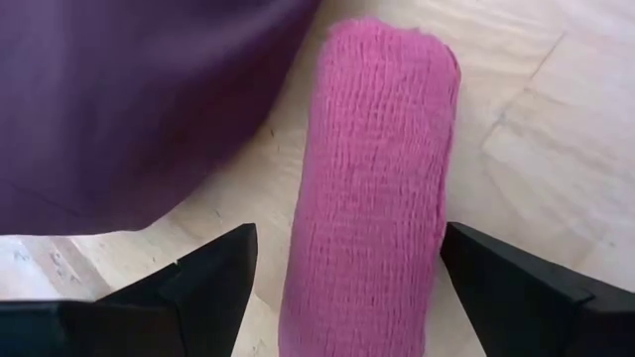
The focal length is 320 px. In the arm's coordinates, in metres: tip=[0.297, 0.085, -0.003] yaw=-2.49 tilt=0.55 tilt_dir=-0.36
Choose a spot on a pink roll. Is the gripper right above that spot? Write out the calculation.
Pink roll: pixel (372, 169)
Spot straight below the gripper: (350, 235)
Gap right in the image ≈ 0.012 m
Gap up in the image ≈ 0.019 m
Image right, in the arm's axes = (cos(yaw), sin(yaw)) = (cos(-2.49), sin(-2.49)) = (-0.795, -0.606)
Image up, in the arm's axes = (-sin(yaw), cos(yaw)) = (0.606, -0.795)
Move = gap right · image right + gap up · image up = 0.012 · (-0.795, -0.606) + 0.019 · (0.606, -0.795) = (0.002, -0.022) m
New position = tip + move = (0.297, 0.085) + (0.002, -0.022) = (0.299, 0.063) m
Length of the move = √(0.002² + (-0.022)²) = 0.022 m
Lined up (within 0.02 m)? 0.022 ≥ 0.02, so no
